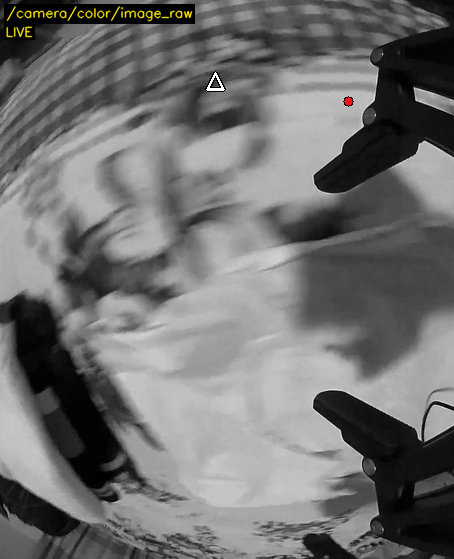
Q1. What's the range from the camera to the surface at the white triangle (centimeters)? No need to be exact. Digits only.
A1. 17

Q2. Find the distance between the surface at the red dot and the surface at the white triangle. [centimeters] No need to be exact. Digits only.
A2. 11

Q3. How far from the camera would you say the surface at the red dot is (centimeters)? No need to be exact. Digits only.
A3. 15

